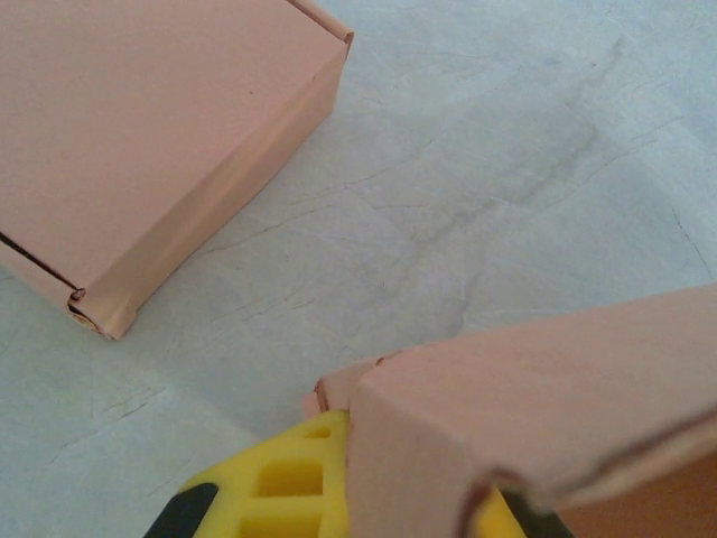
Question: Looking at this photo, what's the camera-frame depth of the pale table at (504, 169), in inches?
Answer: ~9.3 inches

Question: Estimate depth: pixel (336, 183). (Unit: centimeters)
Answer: ~20.7 centimeters

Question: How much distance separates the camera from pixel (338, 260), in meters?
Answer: ~0.193 meters

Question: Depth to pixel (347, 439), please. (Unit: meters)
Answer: ~0.077 meters

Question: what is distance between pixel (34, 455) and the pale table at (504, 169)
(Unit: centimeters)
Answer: ~23.8 centimeters

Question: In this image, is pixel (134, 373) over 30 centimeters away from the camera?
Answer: no

